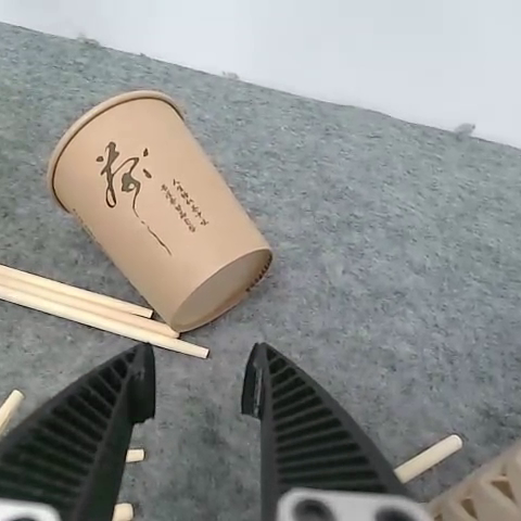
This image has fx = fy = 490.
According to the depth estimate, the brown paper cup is 19.6 centimeters from the camera.
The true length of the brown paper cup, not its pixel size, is 10.4 centimeters.
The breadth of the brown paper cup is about 5.9 centimeters.
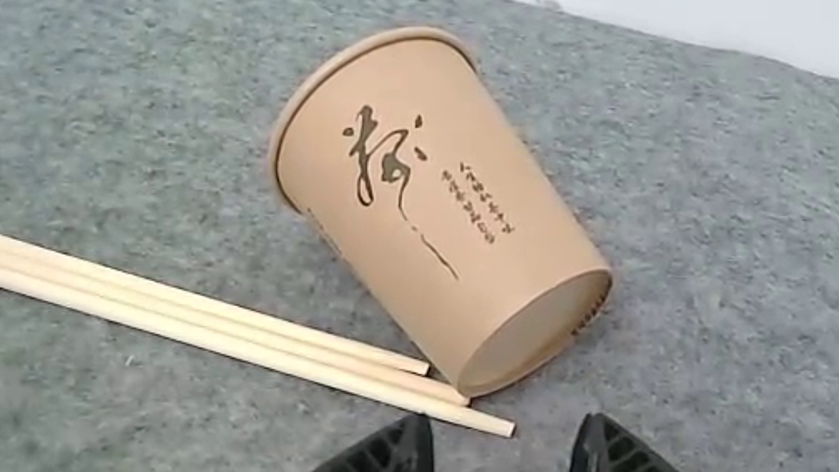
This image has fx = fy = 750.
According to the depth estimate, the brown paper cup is 19.5 centimeters from the camera.
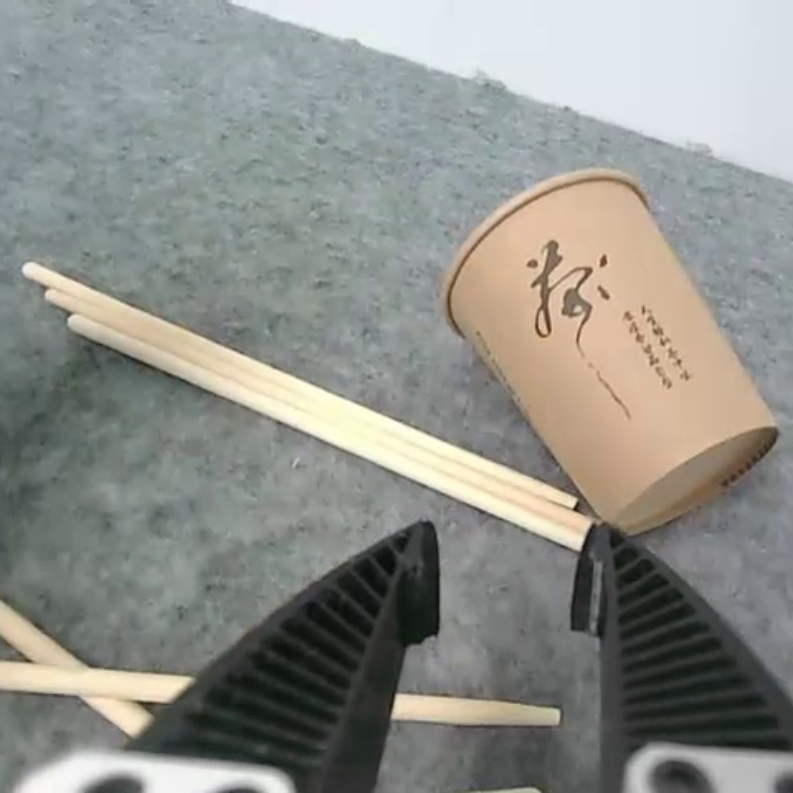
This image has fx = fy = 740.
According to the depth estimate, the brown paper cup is 19.7 centimeters from the camera.
